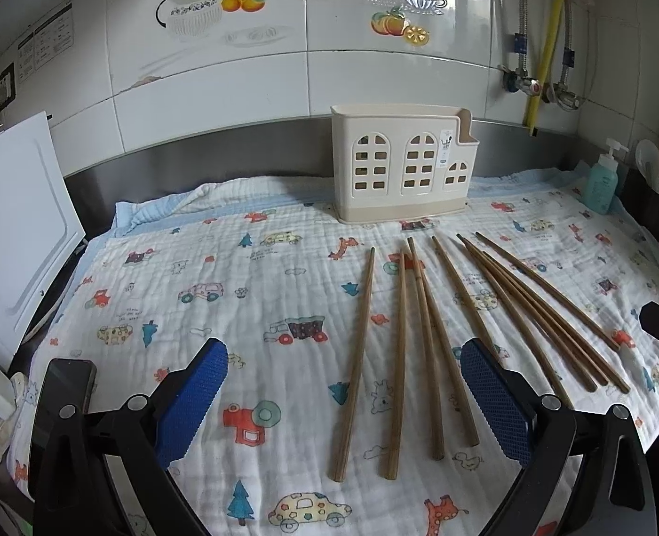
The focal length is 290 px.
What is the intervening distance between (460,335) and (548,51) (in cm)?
56.6

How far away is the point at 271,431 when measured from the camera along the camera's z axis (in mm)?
175

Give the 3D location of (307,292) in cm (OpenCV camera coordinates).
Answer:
(-2.1, 2.3, 27.8)

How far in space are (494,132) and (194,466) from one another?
62.7cm

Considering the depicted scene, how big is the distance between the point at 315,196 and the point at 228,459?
0.359 meters

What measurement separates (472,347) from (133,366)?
265mm

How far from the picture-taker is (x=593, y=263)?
11.05 inches

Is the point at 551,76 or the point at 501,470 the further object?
the point at 551,76

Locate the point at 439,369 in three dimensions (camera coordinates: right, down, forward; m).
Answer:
(0.085, 0.080, 0.206)

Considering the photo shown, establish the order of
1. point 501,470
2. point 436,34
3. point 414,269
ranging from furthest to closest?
point 436,34
point 414,269
point 501,470

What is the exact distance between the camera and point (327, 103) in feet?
1.322

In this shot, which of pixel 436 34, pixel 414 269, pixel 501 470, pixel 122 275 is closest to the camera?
pixel 501 470

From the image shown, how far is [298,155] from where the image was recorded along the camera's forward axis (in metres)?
0.426

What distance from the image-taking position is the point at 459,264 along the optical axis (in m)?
0.296

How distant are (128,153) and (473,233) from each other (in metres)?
0.554

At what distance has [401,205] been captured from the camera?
35.9 centimetres

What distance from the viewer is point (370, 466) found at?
15.4 centimetres

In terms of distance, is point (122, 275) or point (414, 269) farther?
point (122, 275)

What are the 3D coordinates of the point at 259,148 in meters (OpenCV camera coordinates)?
(-0.108, -0.182, 0.408)

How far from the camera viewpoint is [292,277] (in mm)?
294

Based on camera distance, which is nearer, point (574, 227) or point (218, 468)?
point (218, 468)

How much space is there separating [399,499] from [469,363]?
111 millimetres

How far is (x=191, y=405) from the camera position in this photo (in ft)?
0.262
